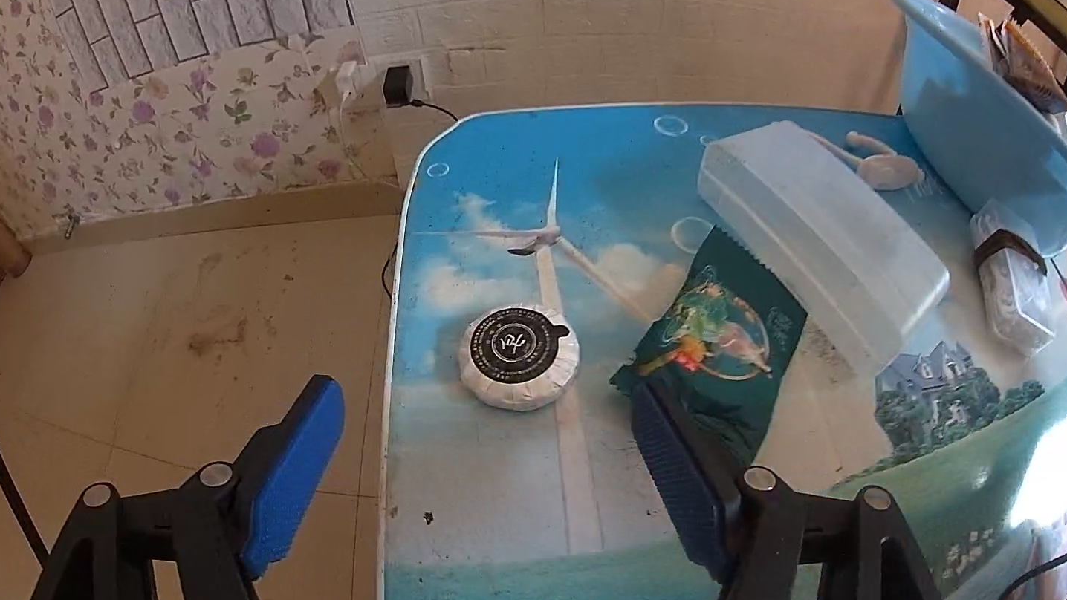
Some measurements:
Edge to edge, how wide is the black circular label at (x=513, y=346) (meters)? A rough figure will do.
My estimate is 0.03m.
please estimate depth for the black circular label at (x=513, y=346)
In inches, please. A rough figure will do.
Depth: 6in.
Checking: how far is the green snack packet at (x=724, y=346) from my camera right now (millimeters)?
Around 127mm.
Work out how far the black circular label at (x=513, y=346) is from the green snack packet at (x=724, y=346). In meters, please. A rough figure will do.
approx 0.07m
